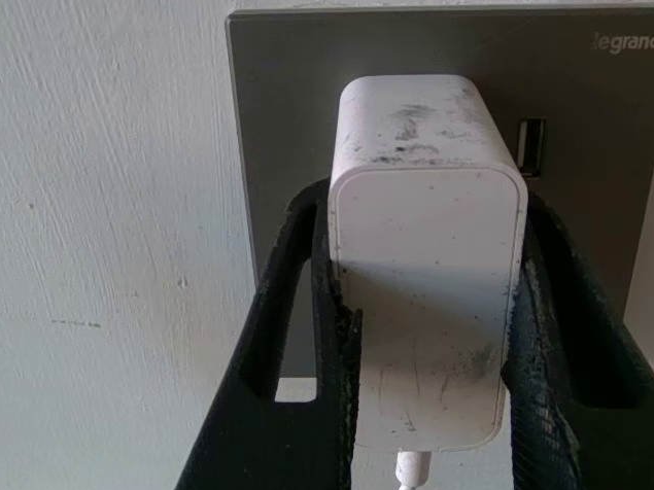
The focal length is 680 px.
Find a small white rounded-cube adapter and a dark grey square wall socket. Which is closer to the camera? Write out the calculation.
Small white rounded-cube adapter: at (425, 253), depth ≈ 10.6 cm
Dark grey square wall socket: at (586, 109), depth ≈ 13.7 cm
Comparison: 10.6 < 13.7
Answer: small white rounded-cube adapter
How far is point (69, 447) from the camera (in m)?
0.190
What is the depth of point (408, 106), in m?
0.120
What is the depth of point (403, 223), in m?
0.104
